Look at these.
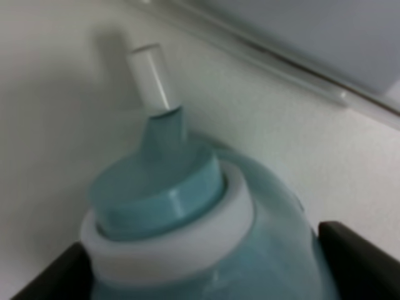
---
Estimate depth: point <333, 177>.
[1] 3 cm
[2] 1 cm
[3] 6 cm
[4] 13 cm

[4]

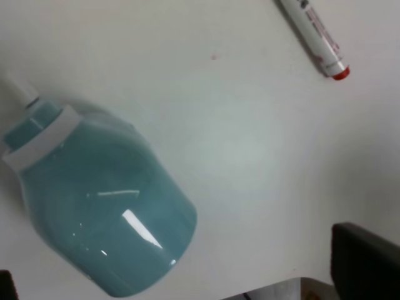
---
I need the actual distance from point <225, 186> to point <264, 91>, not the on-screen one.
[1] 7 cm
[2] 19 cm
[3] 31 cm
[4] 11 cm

[1]

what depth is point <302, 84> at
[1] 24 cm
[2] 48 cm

[1]

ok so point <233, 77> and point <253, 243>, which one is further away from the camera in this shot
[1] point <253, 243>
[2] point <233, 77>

[1]

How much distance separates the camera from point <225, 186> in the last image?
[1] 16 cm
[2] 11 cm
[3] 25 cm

[3]

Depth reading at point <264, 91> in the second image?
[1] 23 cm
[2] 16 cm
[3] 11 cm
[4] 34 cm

[1]

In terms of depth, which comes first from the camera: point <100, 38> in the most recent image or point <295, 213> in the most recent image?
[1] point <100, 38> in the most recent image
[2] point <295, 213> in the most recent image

[1]

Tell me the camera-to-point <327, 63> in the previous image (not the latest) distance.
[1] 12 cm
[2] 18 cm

[1]

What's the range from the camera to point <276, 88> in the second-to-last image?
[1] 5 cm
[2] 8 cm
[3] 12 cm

[3]

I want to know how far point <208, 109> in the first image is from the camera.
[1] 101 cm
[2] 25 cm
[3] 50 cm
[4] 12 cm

[4]

